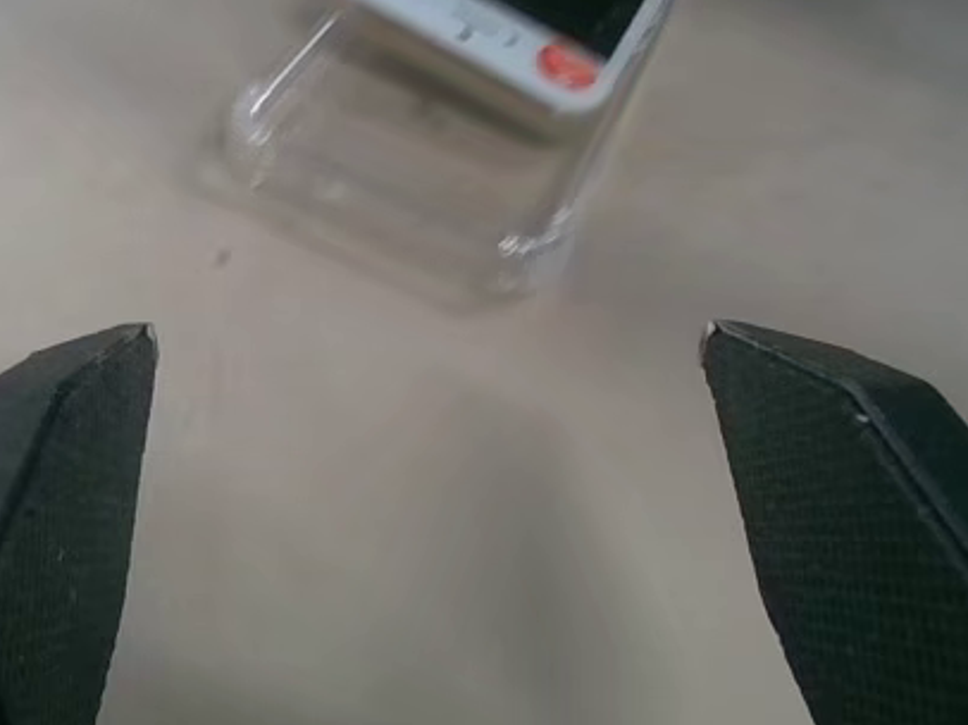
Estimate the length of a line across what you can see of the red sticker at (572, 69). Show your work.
True span ≈ 1.1 cm
Edges: (540, 53), (595, 81)
Span in the image = √((595 − 540)² + (81 − 53)²) = 62 px
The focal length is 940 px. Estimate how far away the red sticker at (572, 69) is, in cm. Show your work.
Distance from the camera = focal length × true span ÷ span in the image = 940 × 1.1 ÷ 62 = 16.7 cm
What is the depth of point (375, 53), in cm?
18.9
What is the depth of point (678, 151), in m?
0.184
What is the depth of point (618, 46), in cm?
17.8
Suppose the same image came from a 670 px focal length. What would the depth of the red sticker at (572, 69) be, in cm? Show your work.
Distance from the camera = focal length × true span ÷ span in the image = 670 × 1.1 ÷ 62 = 11.9 cm
